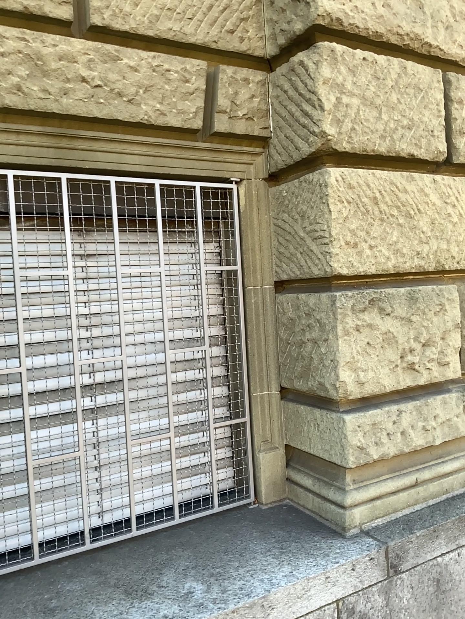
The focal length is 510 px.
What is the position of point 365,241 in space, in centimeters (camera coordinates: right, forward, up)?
(57, 216, 26)

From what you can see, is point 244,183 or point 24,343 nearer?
point 24,343

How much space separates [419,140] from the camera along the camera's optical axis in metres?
2.32

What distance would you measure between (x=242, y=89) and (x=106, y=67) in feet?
1.99

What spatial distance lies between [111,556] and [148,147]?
165 cm

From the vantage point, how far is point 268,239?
2396mm

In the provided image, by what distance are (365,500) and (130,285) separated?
1373mm

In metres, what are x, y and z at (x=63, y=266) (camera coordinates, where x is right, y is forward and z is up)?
(-0.70, 2.13, 0.15)

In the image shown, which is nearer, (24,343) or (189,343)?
(24,343)

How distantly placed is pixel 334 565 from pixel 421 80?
6.87 feet

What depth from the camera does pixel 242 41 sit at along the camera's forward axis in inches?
89.6

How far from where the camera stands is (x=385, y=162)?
88.4 inches

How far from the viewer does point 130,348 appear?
90.3 inches

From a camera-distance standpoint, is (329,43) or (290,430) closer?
(329,43)

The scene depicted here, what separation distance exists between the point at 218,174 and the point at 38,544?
169cm

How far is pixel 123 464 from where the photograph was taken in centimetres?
225

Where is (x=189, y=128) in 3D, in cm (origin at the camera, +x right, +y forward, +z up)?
(-18, 220, 75)

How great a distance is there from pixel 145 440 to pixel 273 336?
754 millimetres

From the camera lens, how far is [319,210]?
2125 millimetres

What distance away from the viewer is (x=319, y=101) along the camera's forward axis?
2.05 m

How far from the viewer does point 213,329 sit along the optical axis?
7.95 feet
